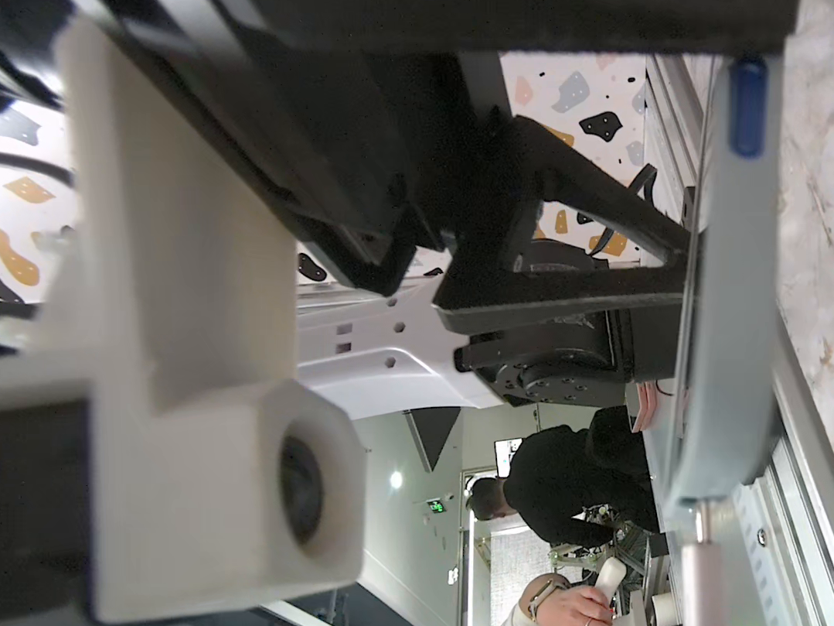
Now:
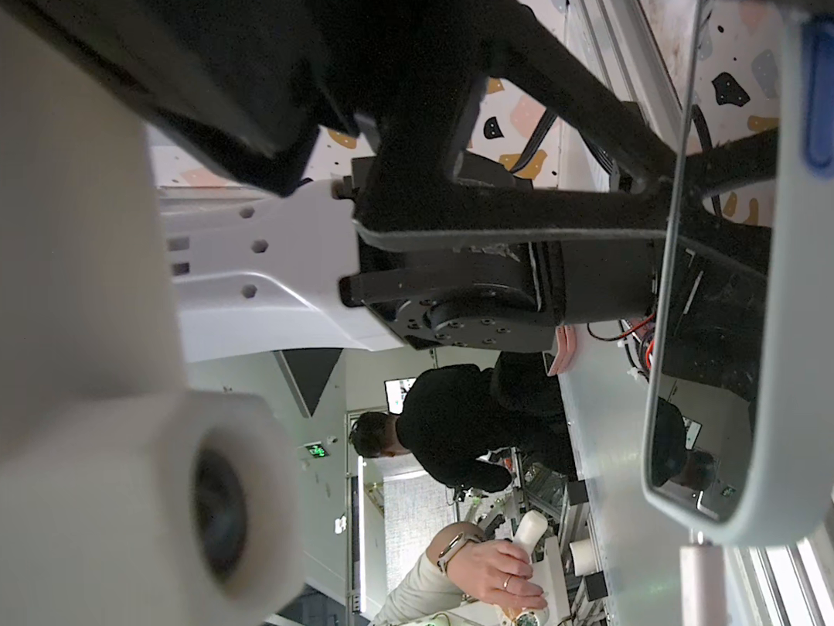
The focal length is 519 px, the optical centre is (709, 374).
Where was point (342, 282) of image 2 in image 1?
[456, 352]
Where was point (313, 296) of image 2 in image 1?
[435, 364]
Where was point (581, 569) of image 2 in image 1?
[662, 622]
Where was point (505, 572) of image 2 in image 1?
[587, 616]
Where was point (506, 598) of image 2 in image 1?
out of view
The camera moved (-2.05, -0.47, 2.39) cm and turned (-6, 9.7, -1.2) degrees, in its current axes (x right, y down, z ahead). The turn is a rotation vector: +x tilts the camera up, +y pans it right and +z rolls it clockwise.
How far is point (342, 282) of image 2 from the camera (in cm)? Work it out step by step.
Same point in image 1: (456, 352)
Lens distortion: small
With the camera's turn undone = (456, 352) rotated by (6, -9.7, 1.2) degrees = (334, 285)
Disparity in x = 334 − 342 = -8 px, too small to triangulate
Depth by eye ≈ 22.0 cm
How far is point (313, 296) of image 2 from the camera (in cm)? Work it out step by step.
Same point in image 1: (435, 364)
Lens distortion: small
With the camera's turn undone = (435, 364) rotated by (6, -9.7, 1.2) degrees = (308, 297)
Disparity in x = 308 − 313 = -5 px, too small to triangulate
Depth by eye ≈ 21.8 cm
